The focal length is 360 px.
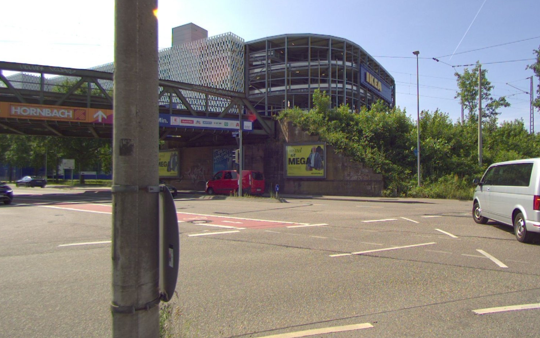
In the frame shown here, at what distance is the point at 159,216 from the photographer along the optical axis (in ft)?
44.2

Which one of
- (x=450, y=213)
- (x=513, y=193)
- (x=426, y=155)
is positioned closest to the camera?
(x=513, y=193)

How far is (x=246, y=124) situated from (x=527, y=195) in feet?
82.4

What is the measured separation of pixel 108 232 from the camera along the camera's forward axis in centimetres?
1005

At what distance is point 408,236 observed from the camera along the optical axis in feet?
28.6

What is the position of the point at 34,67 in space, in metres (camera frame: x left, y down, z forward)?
(16.41, -6.82, 26.05)

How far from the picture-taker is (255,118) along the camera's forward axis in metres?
32.2

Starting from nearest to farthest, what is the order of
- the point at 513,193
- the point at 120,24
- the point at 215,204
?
the point at 120,24, the point at 513,193, the point at 215,204

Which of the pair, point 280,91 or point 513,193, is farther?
point 280,91

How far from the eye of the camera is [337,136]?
28.9 m

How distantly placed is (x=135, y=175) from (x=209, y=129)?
2925 centimetres

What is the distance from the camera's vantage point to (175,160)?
37.9m

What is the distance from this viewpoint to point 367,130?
29.5 metres

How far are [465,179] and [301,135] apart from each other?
1287cm

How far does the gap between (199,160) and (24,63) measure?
15.7 meters

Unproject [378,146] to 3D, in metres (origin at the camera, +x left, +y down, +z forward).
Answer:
(-8.98, -1.80, 29.16)

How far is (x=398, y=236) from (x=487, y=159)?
80.0 feet

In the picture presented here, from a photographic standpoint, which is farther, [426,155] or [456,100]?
[456,100]

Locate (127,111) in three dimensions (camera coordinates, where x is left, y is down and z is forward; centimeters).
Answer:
(68, -26, 176)

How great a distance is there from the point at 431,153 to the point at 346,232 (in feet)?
67.9

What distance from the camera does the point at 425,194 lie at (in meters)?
24.8

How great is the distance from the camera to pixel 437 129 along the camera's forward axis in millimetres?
31100
